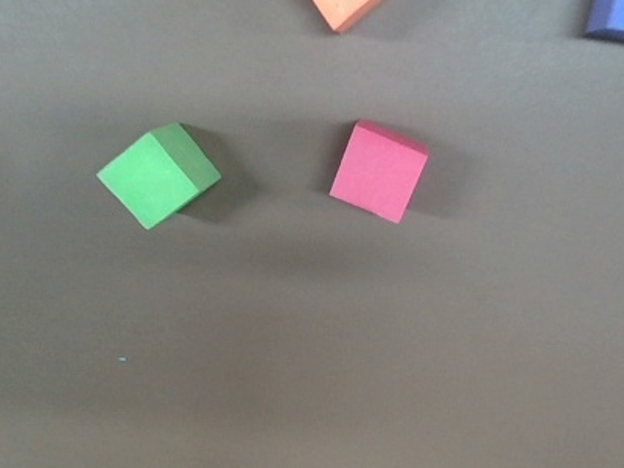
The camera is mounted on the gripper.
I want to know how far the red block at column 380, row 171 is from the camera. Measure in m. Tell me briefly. The depth is 0.468 metres.
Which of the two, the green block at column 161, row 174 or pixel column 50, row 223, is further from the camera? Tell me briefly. Pixel column 50, row 223 is further away.
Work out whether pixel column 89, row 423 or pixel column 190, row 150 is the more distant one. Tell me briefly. The more distant is pixel column 89, row 423.
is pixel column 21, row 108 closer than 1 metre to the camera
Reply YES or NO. YES.
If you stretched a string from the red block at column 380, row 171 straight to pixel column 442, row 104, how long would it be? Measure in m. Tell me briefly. Around 0.087 metres, point to point.
